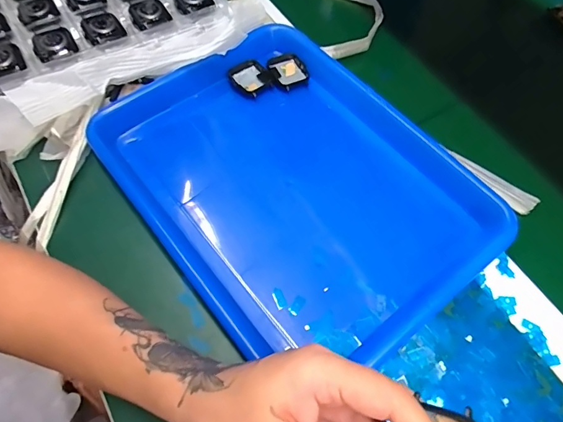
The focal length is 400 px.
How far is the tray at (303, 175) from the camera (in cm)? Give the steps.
Edge pixels: (156, 79), (401, 346)
True span: about 33.2 cm
Span in the image = sqrt((401 - 156)^2 + (346 - 79)^2) = 362 px
Distance from the camera = focal length * true span / span in the image = 400 * 33.2 / 362 = 36.7 cm
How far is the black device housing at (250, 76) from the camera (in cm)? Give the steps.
Edge pixels: (234, 67), (257, 96)
True span: about 4.0 cm
Span in the image = sqrt((257 - 234)^2 + (96 - 67)^2) = 37 px
Distance from the camera = focal length * true span / span in the image = 400 * 4.0 / 37 = 43.2 cm
